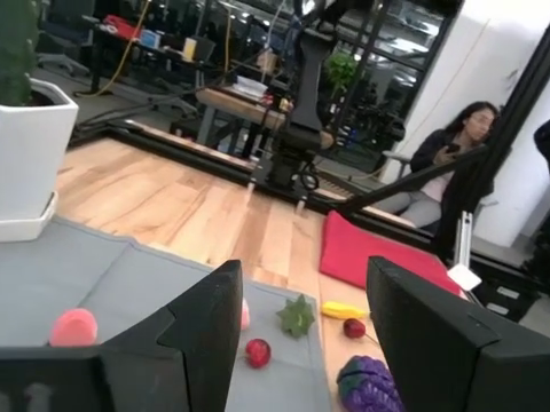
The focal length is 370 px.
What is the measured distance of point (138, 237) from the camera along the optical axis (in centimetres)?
45.1

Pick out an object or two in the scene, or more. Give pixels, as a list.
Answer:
- person [448, 149]

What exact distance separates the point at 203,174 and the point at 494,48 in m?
4.290

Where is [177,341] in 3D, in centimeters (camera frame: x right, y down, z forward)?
(-1.6, 2.2, 6.0)

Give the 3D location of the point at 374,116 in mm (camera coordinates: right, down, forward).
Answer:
(592, -538, 2238)

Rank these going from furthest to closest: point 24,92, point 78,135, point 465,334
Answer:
1. point 78,135
2. point 24,92
3. point 465,334

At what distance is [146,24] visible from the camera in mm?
4092

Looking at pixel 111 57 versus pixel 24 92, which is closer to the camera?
pixel 24 92

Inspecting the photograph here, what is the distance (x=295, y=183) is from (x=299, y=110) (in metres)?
0.150

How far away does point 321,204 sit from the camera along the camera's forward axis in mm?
778

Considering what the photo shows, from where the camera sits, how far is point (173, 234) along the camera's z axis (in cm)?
48.7

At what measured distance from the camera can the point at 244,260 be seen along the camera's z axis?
49.3cm

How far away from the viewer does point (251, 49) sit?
12.849 ft

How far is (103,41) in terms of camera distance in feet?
13.498

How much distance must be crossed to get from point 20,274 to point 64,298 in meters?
0.049

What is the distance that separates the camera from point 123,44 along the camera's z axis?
13.519 ft

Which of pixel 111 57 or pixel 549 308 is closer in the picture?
pixel 549 308

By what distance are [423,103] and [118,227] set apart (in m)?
4.295
